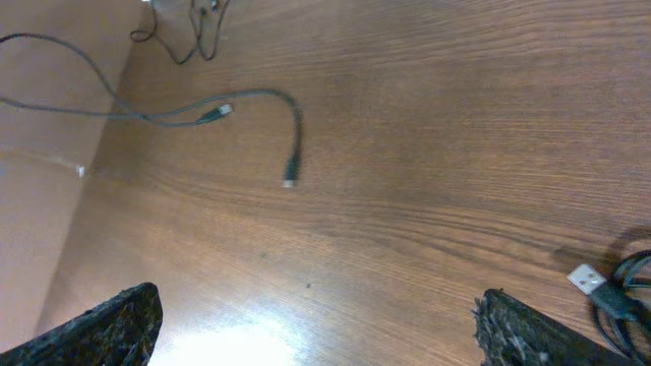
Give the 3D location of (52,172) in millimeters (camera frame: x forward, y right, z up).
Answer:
(666, -551, 21)

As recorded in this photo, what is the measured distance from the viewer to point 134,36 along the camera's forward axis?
2.440ft

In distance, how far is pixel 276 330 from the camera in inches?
12.55

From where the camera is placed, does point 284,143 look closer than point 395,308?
No

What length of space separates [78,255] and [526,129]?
76.2 cm

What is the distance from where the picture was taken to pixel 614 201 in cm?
19.7

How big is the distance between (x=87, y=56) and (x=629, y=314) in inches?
35.41

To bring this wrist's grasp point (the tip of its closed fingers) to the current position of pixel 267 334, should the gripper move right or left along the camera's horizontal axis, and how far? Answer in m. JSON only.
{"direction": "left", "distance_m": 0.055}

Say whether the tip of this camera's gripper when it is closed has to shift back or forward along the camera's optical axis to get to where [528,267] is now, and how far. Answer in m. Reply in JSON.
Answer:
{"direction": "forward", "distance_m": 0.119}

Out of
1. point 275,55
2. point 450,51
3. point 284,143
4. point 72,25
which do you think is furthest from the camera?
point 72,25

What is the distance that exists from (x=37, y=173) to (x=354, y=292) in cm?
70.6

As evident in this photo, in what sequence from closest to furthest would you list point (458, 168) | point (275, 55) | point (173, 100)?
point (458, 168) < point (275, 55) < point (173, 100)

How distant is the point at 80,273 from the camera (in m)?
0.611

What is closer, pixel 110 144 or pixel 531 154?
pixel 531 154

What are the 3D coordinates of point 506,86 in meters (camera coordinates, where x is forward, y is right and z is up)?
(0.250, 0.140, 0.073)

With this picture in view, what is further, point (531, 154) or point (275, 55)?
point (275, 55)

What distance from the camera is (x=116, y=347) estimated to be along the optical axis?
76 millimetres

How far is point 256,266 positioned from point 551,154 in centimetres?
28.4

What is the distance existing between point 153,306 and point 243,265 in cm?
28.5

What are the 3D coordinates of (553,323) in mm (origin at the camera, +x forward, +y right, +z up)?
(71, 50, -30)

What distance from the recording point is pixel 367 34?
1.132ft

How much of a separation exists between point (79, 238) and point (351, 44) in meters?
0.653

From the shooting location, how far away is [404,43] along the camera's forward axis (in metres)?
0.315

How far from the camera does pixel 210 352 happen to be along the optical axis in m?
0.364

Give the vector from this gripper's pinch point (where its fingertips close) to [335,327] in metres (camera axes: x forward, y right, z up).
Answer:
(0.188, 0.011, -0.090)

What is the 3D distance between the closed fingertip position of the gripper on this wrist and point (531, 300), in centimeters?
17.9

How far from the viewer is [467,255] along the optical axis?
0.778ft
